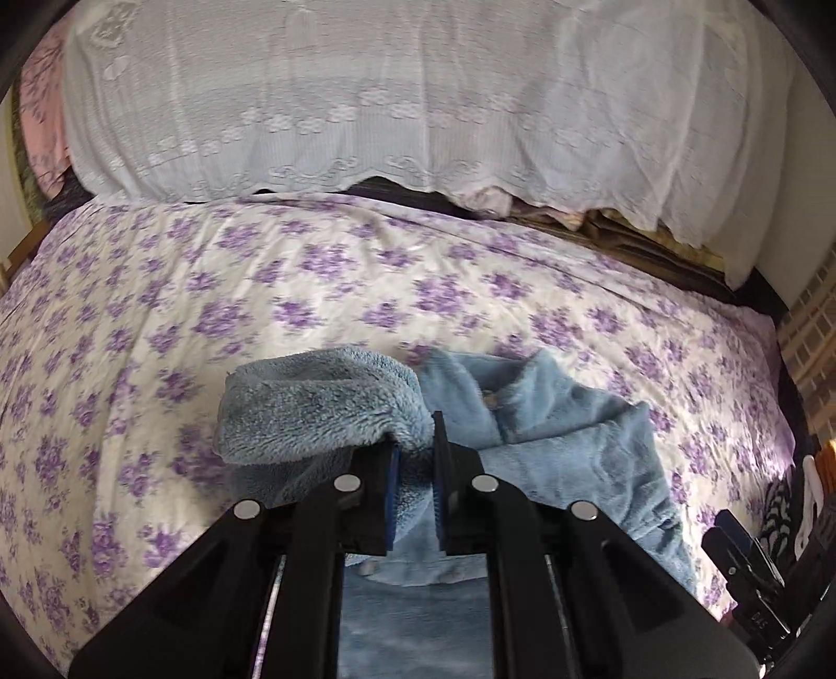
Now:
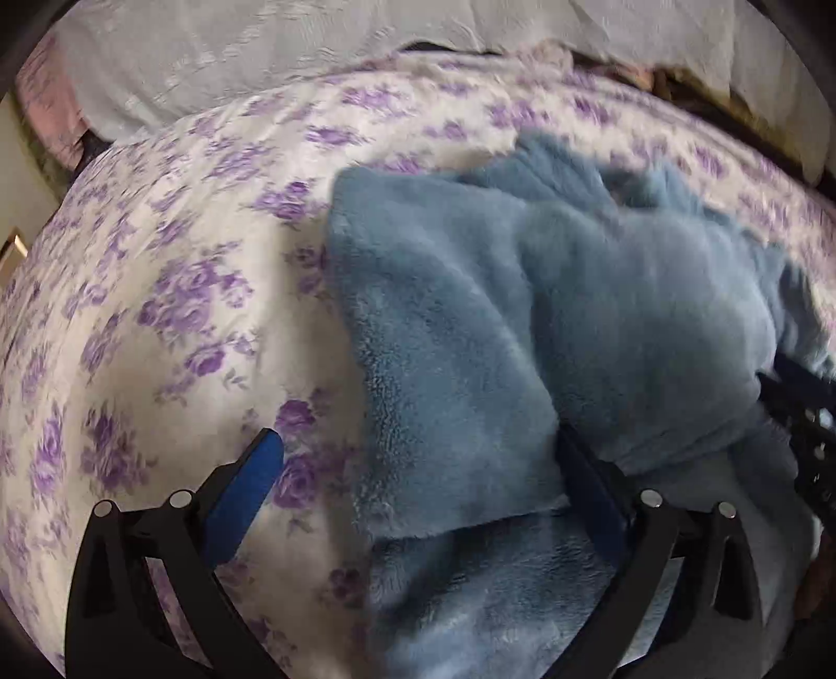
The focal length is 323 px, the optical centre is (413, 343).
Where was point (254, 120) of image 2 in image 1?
[230, 261]
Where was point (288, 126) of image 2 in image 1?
[259, 290]
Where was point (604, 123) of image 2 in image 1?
[514, 299]
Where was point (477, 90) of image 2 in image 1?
[414, 264]
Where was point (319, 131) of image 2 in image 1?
[284, 305]
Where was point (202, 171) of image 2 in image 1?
[189, 317]
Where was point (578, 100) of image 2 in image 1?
[497, 274]
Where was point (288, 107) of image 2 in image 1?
[258, 256]
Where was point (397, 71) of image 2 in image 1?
[352, 219]
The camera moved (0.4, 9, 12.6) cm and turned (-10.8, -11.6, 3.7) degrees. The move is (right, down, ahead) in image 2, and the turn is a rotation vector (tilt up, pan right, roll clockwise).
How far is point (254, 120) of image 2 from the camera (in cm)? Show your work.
In image 1: (230, 261)
Lens distortion: too large to triangulate
Depth by eye ~ 28.3 cm
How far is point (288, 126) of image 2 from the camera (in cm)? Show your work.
In image 1: (259, 290)
Lens distortion: too large to triangulate
Depth by eye ~ 25.3 cm
